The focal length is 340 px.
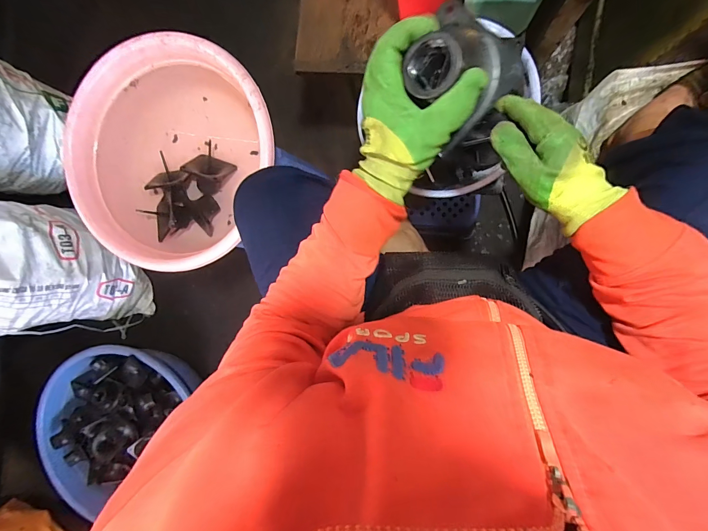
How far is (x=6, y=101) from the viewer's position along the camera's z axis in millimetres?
991

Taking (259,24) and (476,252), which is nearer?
(476,252)

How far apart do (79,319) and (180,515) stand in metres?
1.356

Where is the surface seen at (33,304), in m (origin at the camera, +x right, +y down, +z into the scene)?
(-0.943, 0.115, 0.992)

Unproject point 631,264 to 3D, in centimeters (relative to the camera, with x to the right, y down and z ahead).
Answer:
(24.5, -0.1, 29.8)

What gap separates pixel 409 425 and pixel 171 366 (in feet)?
4.013

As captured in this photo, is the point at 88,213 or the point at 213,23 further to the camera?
the point at 213,23

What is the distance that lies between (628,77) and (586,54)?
0.268m

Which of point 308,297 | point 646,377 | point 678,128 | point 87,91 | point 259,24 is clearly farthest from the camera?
point 259,24

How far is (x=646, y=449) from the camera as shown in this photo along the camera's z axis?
0.168 metres

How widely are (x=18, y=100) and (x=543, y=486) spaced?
1.530 metres

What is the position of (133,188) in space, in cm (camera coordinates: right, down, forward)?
(-47.7, -16.6, 72.7)

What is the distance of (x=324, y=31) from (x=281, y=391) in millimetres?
763

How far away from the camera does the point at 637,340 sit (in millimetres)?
318

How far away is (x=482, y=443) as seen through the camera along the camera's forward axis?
0.169 metres

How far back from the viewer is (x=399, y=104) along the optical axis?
0.277 metres

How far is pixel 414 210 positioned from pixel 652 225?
54.0 centimetres

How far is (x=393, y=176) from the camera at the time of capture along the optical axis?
12.06 inches

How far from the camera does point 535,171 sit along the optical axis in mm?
313

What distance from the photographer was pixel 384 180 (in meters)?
0.309

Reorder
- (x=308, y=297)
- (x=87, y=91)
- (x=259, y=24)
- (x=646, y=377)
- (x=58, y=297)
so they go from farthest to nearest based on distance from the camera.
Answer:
(x=259, y=24)
(x=58, y=297)
(x=87, y=91)
(x=308, y=297)
(x=646, y=377)

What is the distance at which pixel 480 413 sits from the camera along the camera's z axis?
186 mm

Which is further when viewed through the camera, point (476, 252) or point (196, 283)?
point (196, 283)
